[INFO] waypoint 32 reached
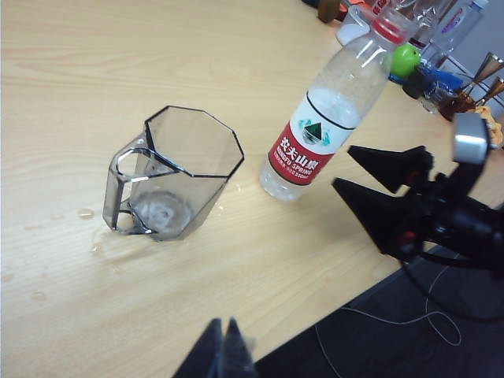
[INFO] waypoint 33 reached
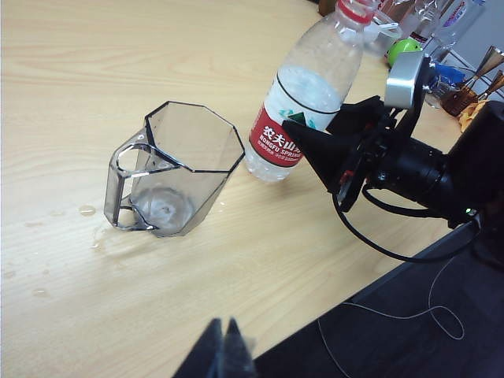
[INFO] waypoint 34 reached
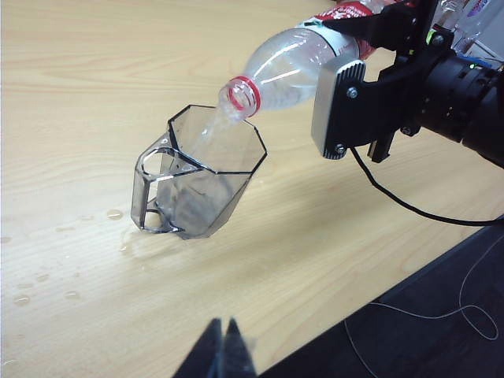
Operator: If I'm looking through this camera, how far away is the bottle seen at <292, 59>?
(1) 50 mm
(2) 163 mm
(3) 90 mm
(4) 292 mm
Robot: 4
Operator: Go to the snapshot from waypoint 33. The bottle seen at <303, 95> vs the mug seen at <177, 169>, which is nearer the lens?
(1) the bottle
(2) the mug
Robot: 2
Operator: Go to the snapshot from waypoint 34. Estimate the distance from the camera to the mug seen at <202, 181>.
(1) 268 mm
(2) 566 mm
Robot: 1
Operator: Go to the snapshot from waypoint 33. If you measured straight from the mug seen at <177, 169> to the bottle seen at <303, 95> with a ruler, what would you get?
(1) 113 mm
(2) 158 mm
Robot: 2
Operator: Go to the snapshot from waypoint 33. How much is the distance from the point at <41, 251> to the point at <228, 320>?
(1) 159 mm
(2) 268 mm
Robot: 1
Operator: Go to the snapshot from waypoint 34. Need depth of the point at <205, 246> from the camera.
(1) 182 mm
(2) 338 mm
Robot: 2
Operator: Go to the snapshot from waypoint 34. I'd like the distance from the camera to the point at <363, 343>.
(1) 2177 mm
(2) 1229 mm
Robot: 2
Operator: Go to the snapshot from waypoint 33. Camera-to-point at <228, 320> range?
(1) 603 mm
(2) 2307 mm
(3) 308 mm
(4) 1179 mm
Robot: 3
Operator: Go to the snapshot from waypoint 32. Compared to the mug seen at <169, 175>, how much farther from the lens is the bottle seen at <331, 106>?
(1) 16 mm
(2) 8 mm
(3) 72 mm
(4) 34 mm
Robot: 3
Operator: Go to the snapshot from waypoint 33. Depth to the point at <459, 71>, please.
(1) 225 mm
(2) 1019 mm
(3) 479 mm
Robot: 2
